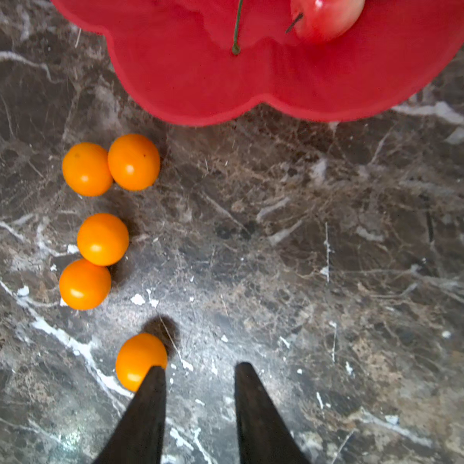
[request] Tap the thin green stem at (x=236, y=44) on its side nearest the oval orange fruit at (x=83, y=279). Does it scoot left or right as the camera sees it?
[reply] Right.
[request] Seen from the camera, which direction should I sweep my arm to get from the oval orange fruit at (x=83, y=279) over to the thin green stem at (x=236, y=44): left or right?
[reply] Right.
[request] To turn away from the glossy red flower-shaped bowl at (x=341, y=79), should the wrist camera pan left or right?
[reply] Left.
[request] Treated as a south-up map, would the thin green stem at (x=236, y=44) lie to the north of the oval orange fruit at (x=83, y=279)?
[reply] No.
